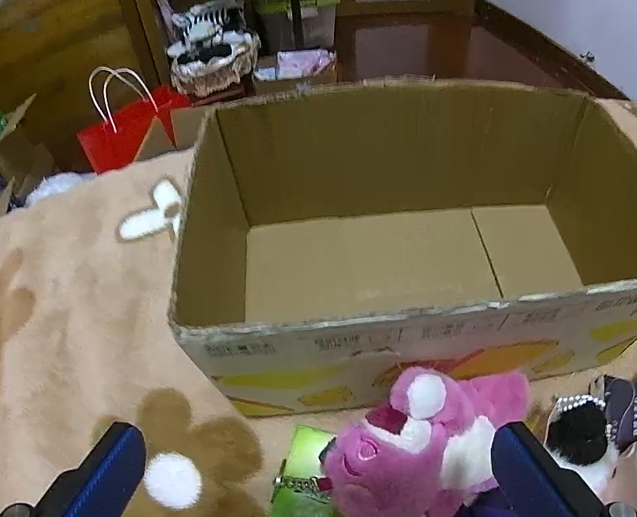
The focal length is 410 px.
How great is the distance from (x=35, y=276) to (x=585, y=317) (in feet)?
1.276

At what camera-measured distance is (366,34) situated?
1611 mm

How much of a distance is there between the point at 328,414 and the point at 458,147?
184 millimetres

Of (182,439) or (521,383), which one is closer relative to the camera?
(521,383)

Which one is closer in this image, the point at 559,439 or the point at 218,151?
the point at 559,439

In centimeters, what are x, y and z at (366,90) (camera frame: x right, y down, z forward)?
(2.7, -9.5, 21.7)

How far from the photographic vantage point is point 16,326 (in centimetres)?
26.7

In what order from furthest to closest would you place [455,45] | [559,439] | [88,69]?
1. [455,45]
2. [88,69]
3. [559,439]

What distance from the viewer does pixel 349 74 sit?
4.468 ft

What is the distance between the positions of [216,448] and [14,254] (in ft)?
0.919

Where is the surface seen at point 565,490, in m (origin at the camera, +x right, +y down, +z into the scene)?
(0.052, 0.047, 0.064)

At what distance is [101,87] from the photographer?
1127mm

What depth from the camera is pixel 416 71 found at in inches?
54.89

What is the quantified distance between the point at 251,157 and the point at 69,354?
7.38 inches

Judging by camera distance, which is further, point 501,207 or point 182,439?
point 501,207

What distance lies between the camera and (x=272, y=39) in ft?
4.291

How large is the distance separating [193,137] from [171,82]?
451 millimetres

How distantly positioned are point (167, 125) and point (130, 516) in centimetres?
74.6

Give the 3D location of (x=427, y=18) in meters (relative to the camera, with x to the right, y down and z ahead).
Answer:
(0.537, -1.224, 1.771)

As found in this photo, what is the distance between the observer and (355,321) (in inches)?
5.10

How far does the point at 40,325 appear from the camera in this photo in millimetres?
266

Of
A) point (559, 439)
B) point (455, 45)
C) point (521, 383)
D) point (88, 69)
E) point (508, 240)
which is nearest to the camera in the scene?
point (559, 439)

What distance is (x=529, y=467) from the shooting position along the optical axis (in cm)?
7.7
